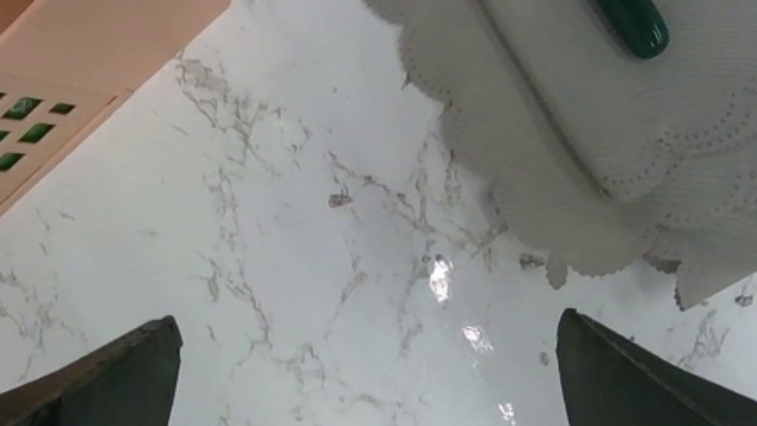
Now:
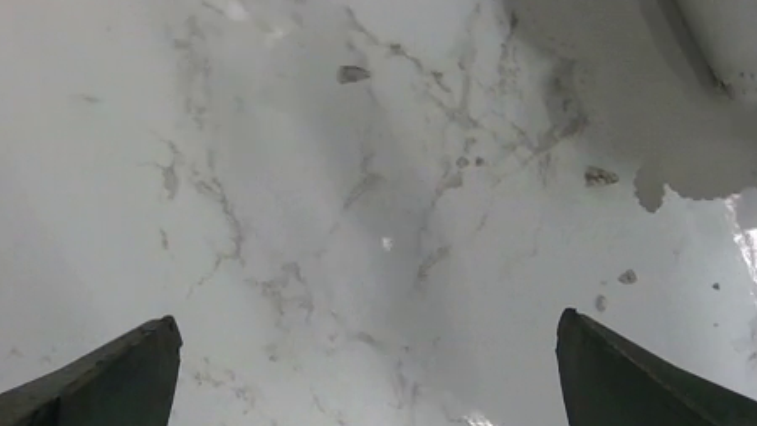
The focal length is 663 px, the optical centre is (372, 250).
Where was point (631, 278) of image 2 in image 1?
hidden
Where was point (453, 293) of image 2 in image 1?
[430, 359]
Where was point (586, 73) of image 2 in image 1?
[505, 187]
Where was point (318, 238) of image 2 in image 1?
[325, 323]
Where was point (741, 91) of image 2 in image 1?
[615, 194]
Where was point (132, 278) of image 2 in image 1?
[189, 363]
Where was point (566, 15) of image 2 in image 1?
[487, 146]
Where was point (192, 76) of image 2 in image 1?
[224, 211]
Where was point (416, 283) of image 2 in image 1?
[401, 353]
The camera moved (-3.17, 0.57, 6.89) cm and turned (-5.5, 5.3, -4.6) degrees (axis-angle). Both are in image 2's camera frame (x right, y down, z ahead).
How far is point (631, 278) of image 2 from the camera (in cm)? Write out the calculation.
In image 1: hidden, so can't triangulate
Depth by eye ≈ 21.2 cm
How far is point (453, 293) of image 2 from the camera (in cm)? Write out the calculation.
In image 1: (430, 359)
Lens distortion: small
Without the rotation = (430, 359) rotated by (5.5, -5.3, 4.6) degrees = (362, 296)
Parallax in x = 362 − 453 = -91 px
Pixels from centre = 362 − 372 = -10 px
Depth = (focal length × move right − pixels from centre × move ahead) / parallax = (663 × (-3.17) − (-10) × 6.89) / (-91) = (-2101.71 − (-68.9)) / (-91) = -2032.81 / (-91) = 22.3 cm
